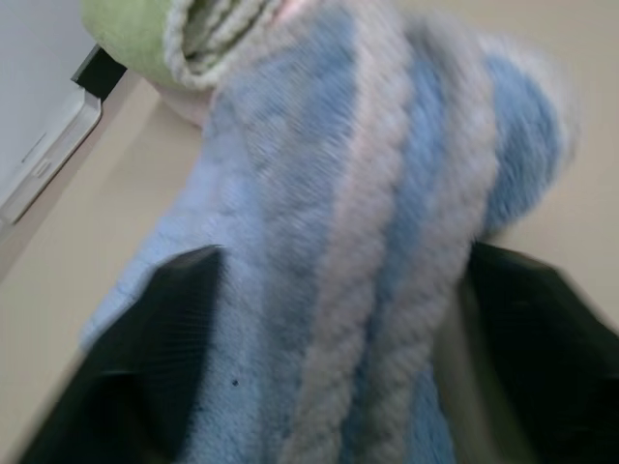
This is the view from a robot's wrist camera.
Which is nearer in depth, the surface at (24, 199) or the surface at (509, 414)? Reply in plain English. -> Closer: the surface at (509, 414)
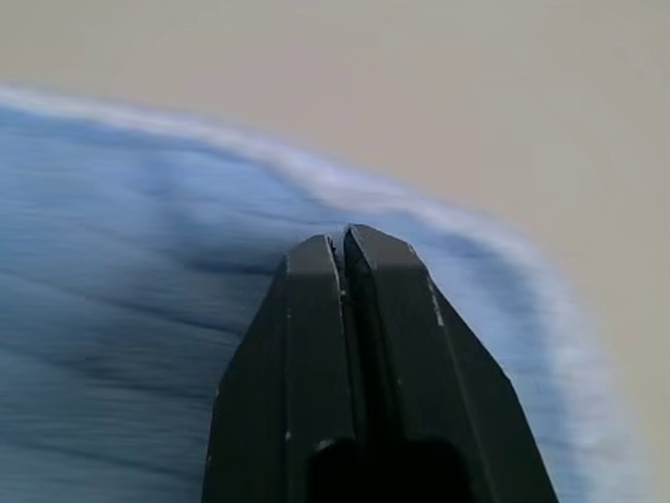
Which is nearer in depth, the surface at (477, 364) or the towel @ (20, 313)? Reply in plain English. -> Closer: the surface at (477, 364)
